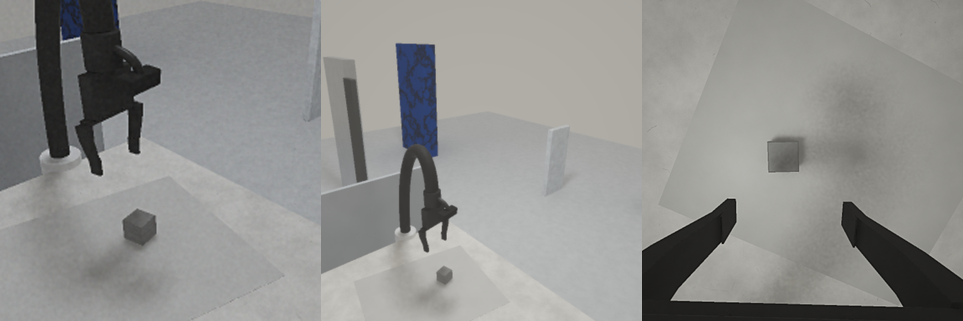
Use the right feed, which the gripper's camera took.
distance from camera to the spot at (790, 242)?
The camera is 28.3 cm from the spot at (790, 242).
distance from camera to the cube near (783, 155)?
The camera is 22.6 cm from the cube near (783, 155).
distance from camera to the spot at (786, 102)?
The camera is 25.6 cm from the spot at (786, 102).
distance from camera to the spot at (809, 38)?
The camera is 24.9 cm from the spot at (809, 38).
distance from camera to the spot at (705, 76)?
The camera is 24.3 cm from the spot at (705, 76).
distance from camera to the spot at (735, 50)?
The camera is 24.2 cm from the spot at (735, 50).
